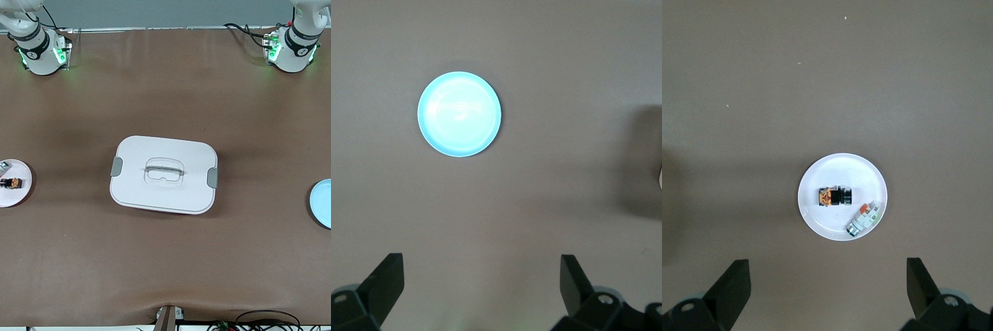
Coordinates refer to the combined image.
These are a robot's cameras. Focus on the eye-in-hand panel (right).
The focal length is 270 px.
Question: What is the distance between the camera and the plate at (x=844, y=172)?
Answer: 0.558m

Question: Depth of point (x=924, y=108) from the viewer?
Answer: 0.544m

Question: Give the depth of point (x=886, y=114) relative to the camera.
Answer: 0.547m

